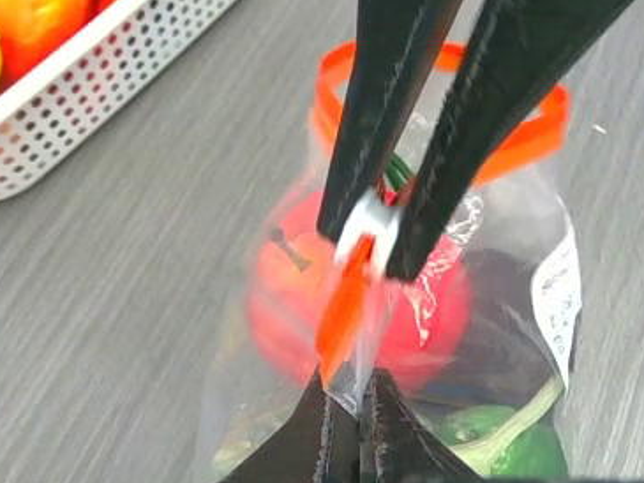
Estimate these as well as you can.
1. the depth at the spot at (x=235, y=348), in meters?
0.385 m
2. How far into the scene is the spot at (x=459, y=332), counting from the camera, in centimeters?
20.8 cm
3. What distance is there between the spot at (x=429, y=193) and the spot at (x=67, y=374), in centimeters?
33.2 cm
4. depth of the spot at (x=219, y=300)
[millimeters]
409 mm
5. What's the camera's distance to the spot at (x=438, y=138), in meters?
0.113 m
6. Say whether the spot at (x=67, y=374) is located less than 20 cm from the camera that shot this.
no
